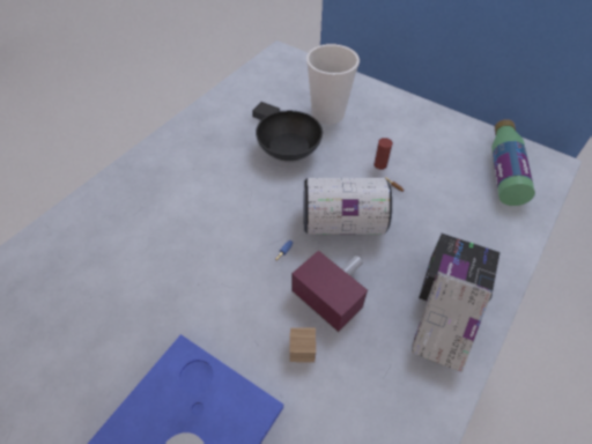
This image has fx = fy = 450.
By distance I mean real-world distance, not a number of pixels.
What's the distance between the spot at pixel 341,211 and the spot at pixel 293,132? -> 22cm
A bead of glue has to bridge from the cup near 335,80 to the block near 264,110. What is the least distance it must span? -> 5cm
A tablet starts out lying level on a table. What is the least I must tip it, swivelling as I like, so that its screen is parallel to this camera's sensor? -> 38°
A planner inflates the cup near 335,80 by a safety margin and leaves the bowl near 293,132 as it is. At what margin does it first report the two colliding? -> 3cm
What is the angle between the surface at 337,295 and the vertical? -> 90°
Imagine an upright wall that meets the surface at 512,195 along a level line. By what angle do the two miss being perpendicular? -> 90°
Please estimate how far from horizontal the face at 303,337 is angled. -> 0°
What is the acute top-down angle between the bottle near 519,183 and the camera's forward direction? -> 8°
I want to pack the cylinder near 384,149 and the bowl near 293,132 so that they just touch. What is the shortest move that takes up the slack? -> 8cm
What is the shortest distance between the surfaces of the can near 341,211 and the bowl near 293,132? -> 6cm
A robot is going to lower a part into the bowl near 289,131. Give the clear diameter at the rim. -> 10cm
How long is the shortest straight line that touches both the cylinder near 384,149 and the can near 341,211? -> 7cm
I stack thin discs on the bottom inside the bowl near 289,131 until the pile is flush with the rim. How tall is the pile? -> 3cm
